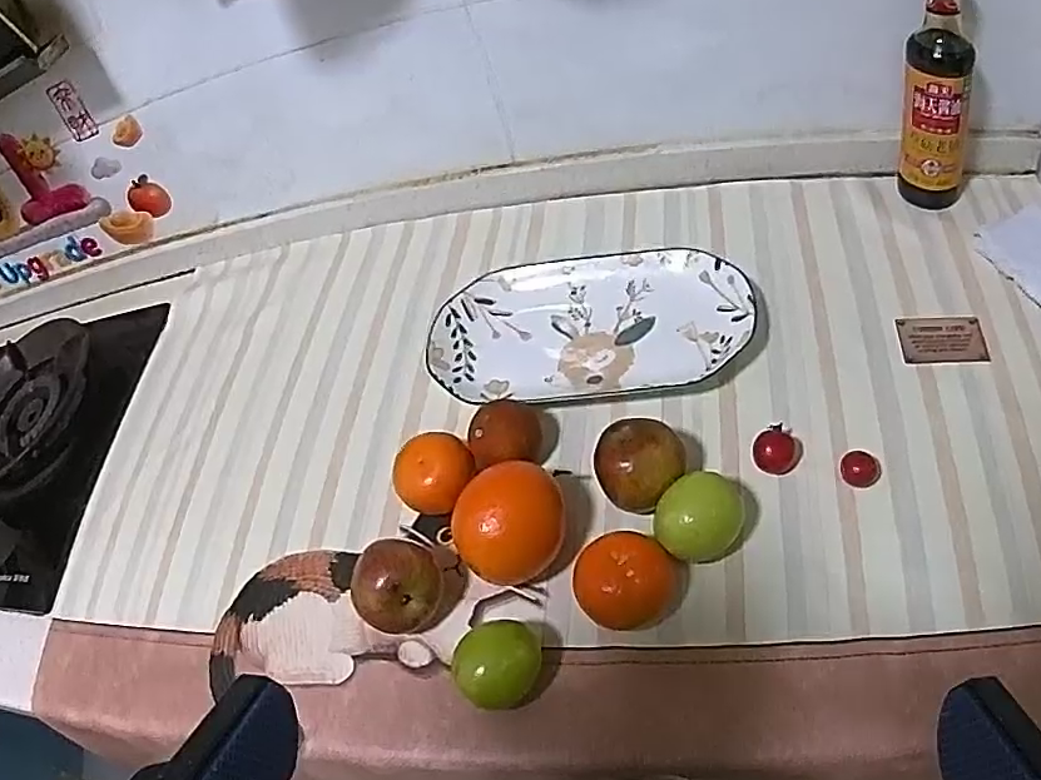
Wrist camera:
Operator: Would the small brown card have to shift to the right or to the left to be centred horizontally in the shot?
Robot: left
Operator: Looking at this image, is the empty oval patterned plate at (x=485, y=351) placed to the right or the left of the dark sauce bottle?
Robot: left
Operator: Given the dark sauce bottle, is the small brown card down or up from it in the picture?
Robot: down
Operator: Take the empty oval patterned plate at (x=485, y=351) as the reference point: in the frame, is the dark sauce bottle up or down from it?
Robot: up
